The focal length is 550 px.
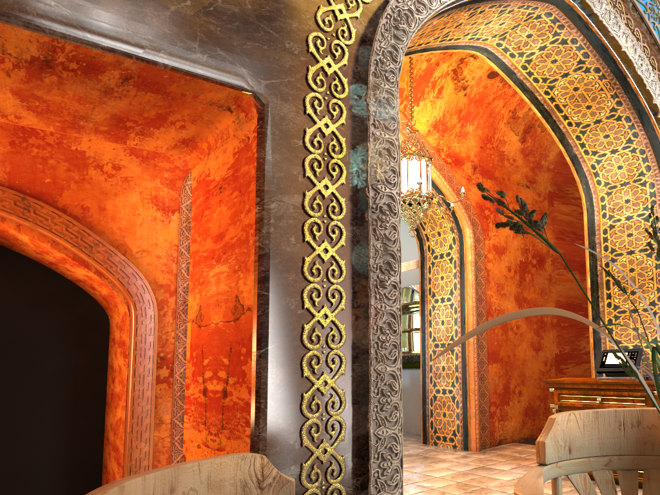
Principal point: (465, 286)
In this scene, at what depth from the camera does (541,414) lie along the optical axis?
28.8 ft

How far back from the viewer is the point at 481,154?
841 centimetres

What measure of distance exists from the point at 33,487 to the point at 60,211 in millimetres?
2575

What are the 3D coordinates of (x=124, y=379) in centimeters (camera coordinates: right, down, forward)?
(-307, 85, 502)

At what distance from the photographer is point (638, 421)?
199 cm

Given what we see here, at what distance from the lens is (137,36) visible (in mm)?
2393

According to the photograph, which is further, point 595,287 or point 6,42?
point 595,287

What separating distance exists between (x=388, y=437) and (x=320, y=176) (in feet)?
4.72

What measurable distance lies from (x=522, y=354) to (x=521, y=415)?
0.93 meters

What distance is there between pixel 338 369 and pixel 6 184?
3789 mm

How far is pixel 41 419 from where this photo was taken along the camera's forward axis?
5.19 meters

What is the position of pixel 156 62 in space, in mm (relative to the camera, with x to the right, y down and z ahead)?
(-1374, -998, 2438)

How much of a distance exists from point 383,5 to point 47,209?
350cm

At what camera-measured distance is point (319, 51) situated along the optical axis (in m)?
2.99

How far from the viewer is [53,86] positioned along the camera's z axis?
258cm

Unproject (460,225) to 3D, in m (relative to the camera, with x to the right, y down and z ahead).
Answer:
(-0.04, -0.91, 8.08)

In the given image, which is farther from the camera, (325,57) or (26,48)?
(325,57)

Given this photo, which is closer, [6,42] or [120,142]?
[6,42]

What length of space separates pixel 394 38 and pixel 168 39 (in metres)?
1.26

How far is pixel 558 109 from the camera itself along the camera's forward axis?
5951 mm

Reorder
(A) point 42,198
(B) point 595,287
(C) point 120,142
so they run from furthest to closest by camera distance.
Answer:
(B) point 595,287, (A) point 42,198, (C) point 120,142

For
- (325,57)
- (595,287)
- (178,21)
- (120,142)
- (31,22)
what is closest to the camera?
(31,22)

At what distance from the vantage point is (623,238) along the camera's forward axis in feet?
20.1
